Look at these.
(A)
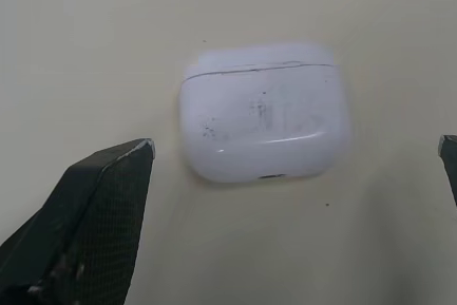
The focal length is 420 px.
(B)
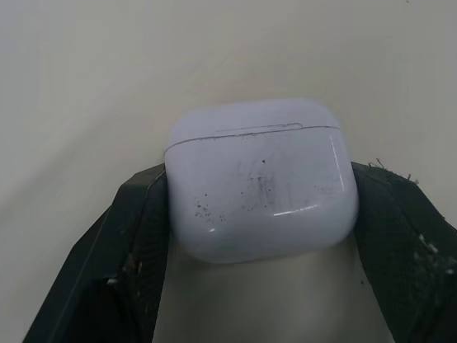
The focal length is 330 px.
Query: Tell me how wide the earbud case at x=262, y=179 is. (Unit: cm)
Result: 4.8 cm
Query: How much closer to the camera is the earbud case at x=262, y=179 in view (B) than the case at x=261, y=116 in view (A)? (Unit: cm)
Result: 2.6 cm
